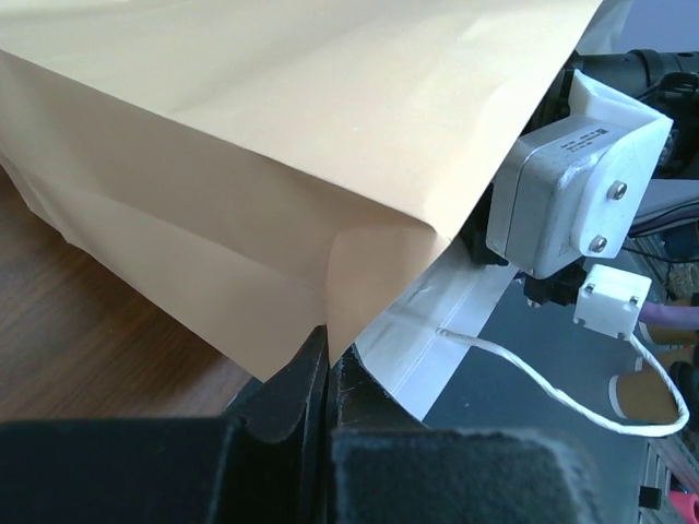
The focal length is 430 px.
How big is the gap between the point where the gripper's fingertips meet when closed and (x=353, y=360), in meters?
0.040

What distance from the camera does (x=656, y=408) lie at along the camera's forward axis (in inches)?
22.64

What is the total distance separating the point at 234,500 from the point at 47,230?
299 mm

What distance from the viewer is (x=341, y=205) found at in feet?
0.348

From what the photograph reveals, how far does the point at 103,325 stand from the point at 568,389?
550 millimetres

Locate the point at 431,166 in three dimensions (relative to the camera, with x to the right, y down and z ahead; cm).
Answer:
(1.8, -2.4, 10.2)

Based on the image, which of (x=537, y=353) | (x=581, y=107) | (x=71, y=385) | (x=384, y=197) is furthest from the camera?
(x=537, y=353)

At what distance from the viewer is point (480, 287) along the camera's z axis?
0.761 ft

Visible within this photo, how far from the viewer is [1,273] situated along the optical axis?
250 millimetres

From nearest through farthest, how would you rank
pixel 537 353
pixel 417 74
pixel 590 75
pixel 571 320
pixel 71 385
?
pixel 417 74 < pixel 590 75 < pixel 71 385 < pixel 537 353 < pixel 571 320

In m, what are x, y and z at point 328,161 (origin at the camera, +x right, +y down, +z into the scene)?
(-0.007, -0.026, 0.106)

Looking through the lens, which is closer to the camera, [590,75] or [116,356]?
[590,75]

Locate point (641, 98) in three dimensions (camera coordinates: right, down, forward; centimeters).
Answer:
(12.0, -7.0, 17.8)

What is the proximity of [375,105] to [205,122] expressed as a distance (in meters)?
0.047

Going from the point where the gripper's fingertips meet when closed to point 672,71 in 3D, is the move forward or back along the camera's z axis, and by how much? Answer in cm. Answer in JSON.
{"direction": "forward", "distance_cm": 3.0}

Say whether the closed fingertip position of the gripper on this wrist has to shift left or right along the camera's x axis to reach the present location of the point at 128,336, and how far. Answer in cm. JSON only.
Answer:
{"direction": "left", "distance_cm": 14.4}

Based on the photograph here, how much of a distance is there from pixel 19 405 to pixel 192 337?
10.3 cm

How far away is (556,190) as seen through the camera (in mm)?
118

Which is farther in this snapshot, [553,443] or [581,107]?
[581,107]

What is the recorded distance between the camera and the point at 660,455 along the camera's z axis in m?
0.661

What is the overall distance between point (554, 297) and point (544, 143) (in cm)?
5.5

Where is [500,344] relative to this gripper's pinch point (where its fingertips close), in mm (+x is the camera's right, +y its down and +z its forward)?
(180, 70, 358)

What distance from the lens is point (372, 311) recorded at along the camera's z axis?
0.367 feet

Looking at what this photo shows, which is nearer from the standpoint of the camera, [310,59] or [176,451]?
[176,451]

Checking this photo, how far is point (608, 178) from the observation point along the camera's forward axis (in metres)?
0.119

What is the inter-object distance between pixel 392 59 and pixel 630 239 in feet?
2.763

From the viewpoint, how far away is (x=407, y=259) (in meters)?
0.101
